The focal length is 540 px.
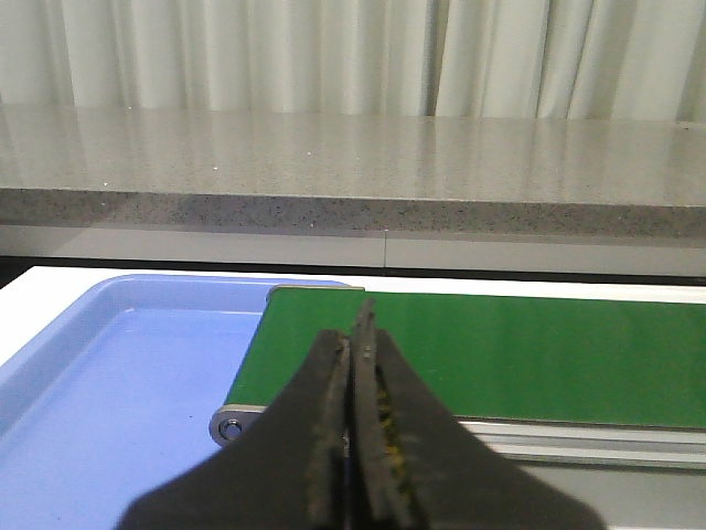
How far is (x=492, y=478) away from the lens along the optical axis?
2.52 inches

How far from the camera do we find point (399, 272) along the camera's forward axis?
642mm

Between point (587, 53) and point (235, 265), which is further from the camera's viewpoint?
point (587, 53)

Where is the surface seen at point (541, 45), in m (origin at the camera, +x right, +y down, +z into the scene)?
(0.388, -0.403, 1.130)

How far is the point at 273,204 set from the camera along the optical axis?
602 millimetres

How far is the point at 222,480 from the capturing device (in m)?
0.064

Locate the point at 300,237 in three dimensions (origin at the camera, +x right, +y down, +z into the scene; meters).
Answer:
(-0.062, -0.003, 0.624)

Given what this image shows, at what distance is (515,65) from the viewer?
1145 millimetres

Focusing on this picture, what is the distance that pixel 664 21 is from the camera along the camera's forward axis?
111.8cm

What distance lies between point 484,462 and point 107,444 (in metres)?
0.364

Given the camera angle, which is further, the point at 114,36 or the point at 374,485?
the point at 114,36

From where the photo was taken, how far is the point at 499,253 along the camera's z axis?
62.5 centimetres

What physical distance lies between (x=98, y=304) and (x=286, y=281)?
173 mm

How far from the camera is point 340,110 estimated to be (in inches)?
47.70

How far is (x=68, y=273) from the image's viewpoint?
2.013ft

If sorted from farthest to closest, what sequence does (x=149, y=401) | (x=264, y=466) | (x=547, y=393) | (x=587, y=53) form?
(x=587, y=53), (x=149, y=401), (x=547, y=393), (x=264, y=466)

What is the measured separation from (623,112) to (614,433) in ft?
3.527

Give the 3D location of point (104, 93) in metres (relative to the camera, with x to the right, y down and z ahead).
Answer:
(-0.545, -0.321, 1.191)

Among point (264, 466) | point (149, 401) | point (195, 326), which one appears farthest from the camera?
point (195, 326)

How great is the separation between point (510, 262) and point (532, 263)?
0.082ft

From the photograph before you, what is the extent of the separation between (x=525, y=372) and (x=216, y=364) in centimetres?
24.9

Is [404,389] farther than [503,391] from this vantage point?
No

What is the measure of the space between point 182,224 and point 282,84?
648 millimetres
